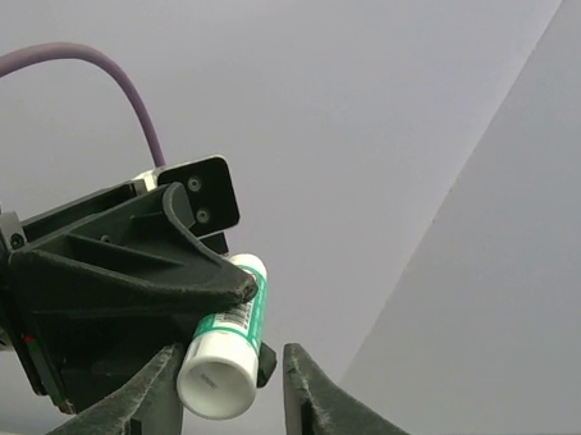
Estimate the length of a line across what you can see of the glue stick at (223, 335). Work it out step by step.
Real size: about 1.8 cm
Endpoints: (195, 332), (260, 340)
Apparent size = sqrt((260 - 195)^2 + (340 - 332)^2) = 65 px
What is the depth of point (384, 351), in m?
0.834
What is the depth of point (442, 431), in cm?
69.5
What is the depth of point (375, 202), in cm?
75.4
